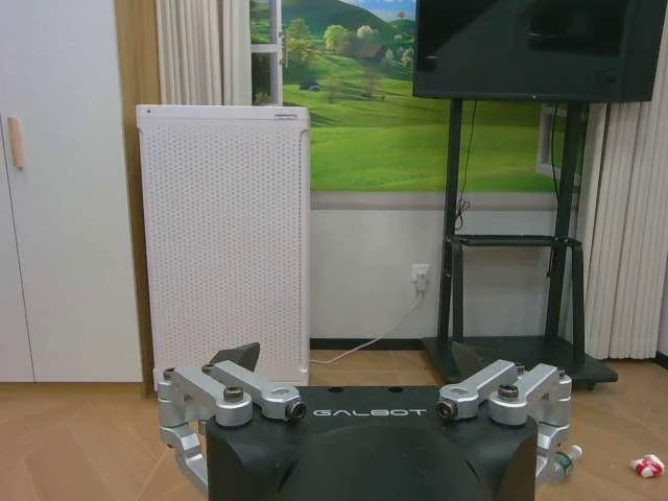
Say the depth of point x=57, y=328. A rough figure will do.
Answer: Looks like 147 centimetres.
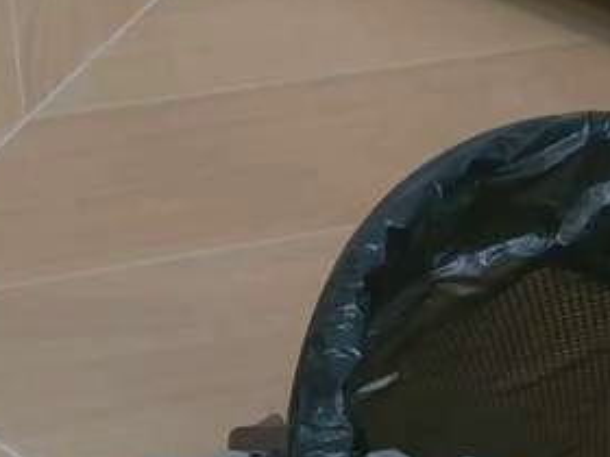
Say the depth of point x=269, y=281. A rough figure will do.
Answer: Looks like 55 centimetres.
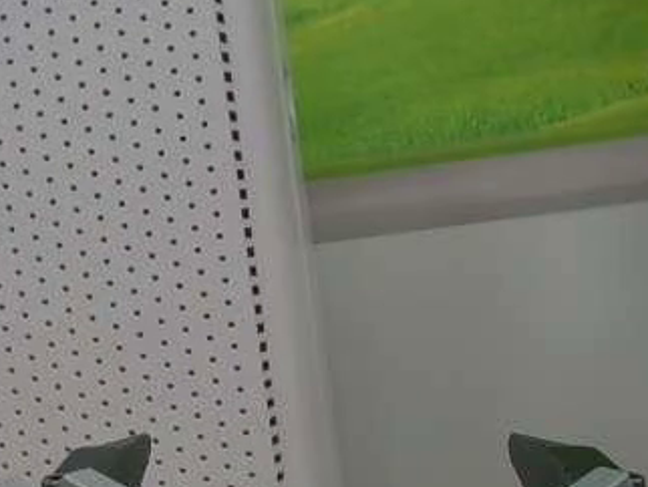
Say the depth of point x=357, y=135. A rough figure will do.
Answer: Looks like 107 centimetres.
